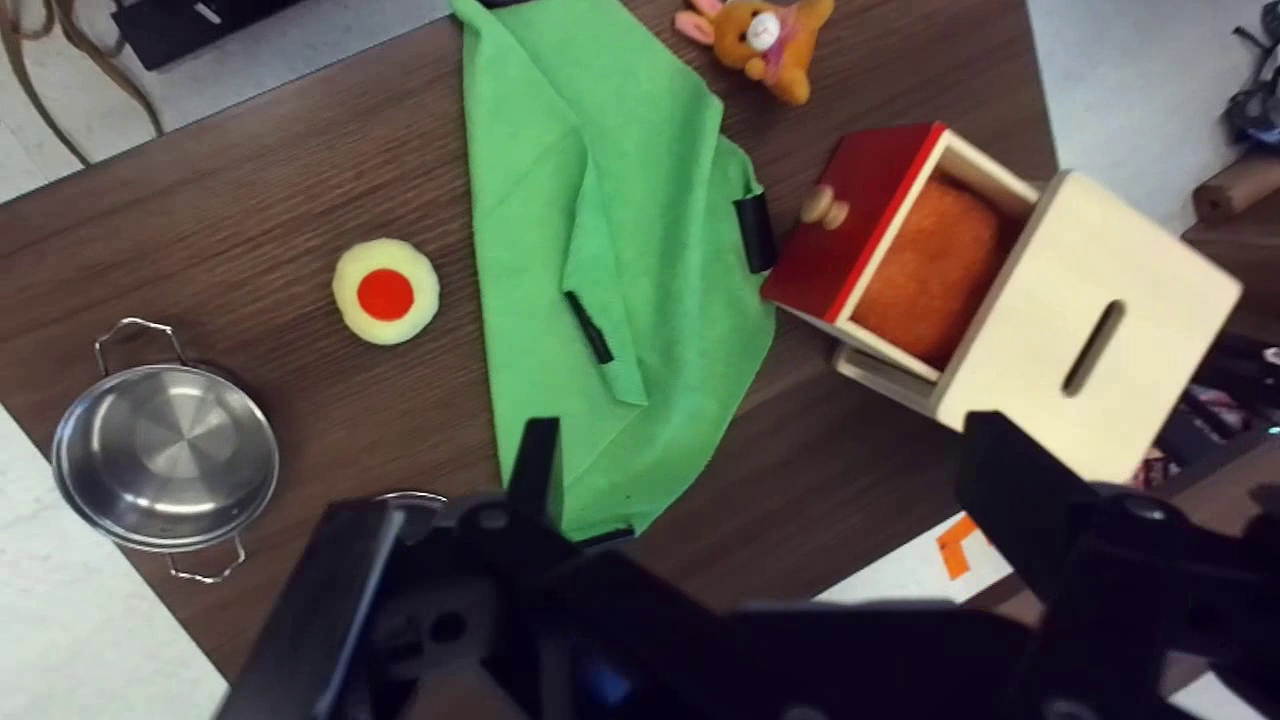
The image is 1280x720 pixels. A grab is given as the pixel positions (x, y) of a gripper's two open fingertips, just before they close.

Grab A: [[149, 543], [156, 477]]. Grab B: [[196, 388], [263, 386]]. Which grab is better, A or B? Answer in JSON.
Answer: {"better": "A", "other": "too_narrow"}

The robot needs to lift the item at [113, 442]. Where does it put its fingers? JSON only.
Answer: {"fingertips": [[37, 427], [152, 442]]}

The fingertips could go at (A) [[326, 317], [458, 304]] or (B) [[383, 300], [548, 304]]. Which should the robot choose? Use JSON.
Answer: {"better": "A", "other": "finger_hits_object"}

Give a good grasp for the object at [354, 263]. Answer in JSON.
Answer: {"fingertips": [[316, 261], [456, 307]]}

